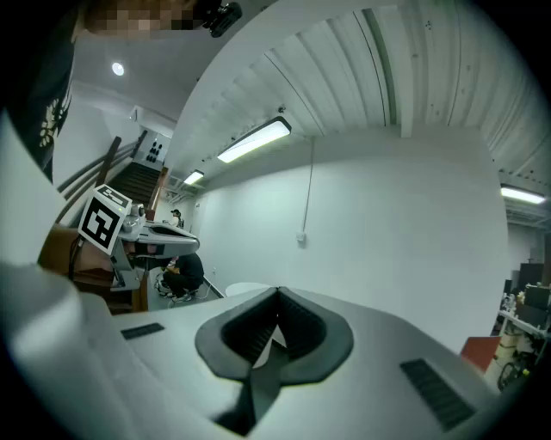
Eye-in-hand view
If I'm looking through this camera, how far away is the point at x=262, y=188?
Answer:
Approximately 1935 millimeters
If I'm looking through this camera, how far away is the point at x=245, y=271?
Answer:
Approximately 1786 millimeters
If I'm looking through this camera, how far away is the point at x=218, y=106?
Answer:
Approximately 1174 millimeters
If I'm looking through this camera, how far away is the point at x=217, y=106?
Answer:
Approximately 1184 millimeters
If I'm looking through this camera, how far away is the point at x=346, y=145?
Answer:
Approximately 1205 millimeters
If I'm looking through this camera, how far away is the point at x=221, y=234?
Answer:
Approximately 2445 millimeters
